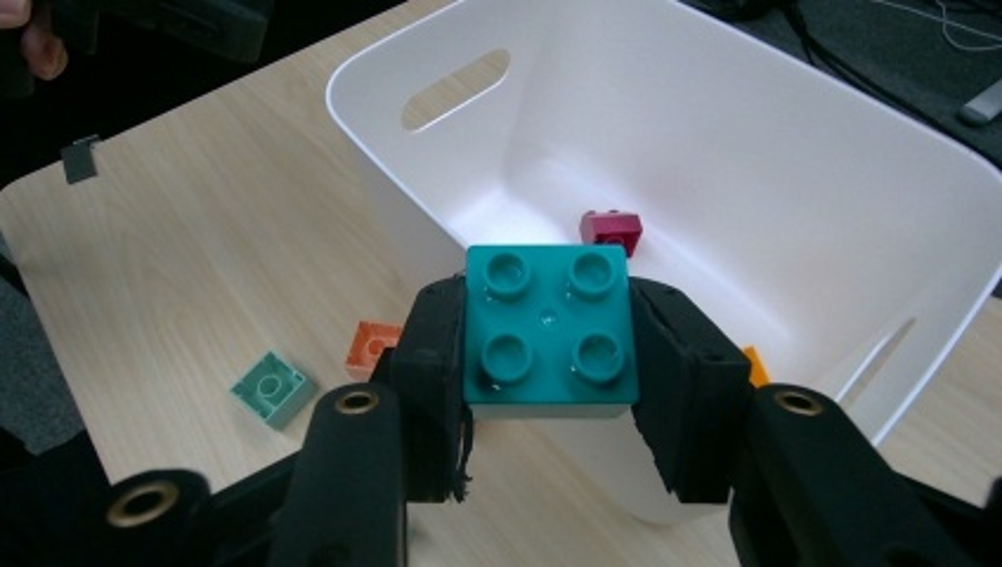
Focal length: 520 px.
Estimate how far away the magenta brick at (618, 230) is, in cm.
33.5
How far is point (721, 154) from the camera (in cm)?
29.7
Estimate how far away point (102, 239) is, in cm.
37.4
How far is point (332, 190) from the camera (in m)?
0.396
